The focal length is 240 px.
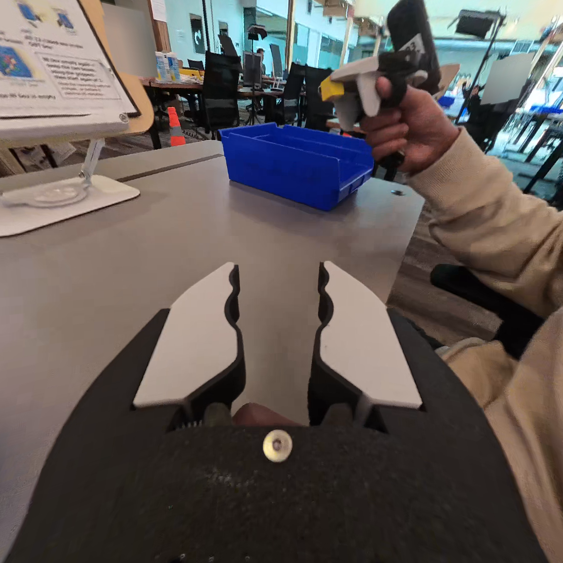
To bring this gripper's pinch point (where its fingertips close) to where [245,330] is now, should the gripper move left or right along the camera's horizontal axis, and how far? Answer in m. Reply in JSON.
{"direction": "left", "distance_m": 0.036}

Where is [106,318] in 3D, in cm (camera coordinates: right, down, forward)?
(-18.0, 3.8, 24.2)

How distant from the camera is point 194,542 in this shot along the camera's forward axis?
0.038 m

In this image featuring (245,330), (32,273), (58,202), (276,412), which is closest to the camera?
(276,412)

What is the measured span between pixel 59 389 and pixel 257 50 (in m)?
5.256

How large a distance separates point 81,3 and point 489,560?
2.093 ft

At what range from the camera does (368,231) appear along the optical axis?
42.8cm

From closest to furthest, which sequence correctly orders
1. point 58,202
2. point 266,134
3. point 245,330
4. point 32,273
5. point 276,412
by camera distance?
1. point 276,412
2. point 245,330
3. point 32,273
4. point 58,202
5. point 266,134

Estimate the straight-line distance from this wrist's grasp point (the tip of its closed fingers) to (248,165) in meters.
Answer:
0.444

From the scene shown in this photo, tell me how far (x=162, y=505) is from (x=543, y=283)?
0.467 meters

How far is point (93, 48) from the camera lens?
1.167 ft

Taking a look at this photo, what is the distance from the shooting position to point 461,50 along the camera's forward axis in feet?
15.204

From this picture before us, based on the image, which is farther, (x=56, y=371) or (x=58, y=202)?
(x=58, y=202)

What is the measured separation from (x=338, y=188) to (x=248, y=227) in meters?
0.180

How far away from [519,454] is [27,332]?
1.547 feet

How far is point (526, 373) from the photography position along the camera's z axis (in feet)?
0.829

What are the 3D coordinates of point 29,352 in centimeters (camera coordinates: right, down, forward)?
(-22.2, 6.2, 20.8)

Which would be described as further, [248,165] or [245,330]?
[248,165]

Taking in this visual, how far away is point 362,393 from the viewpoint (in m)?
0.063

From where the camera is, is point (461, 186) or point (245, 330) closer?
point (245, 330)

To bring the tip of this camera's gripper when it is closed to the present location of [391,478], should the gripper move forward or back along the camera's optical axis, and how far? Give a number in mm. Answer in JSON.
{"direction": "back", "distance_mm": 99}

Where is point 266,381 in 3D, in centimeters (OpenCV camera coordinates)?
(-1.3, 8.7, 20.5)

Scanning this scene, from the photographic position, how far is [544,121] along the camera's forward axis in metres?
4.015

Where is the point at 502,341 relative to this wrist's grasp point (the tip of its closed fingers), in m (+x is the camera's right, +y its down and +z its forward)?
(0.392, 0.115, 0.274)

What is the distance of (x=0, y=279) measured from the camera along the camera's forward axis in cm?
27.1

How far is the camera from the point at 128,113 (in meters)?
0.385

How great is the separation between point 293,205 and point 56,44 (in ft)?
1.333
